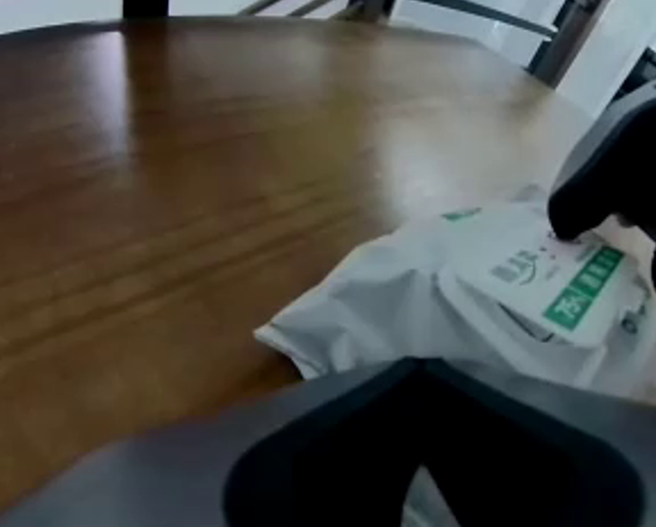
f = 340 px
Q1. Need the farther of the pack located at (515, 295) and pixel (135, 297) from the camera.
A1. pixel (135, 297)

Q2. Give the 3D distance separating pixel (593, 76) and the pack located at (515, 295).
A2. ~361 centimetres

Q3. Tell me the distance from the viewpoint to pixel (153, 53).
A3. ~26 centimetres

Q4. Do you think pixel (520, 71) or pixel (94, 101) is closer to the camera?
A4. pixel (94, 101)

Q5. Is it more than 520 centimetres from the camera to pixel (593, 76)? True or false?
A5. false

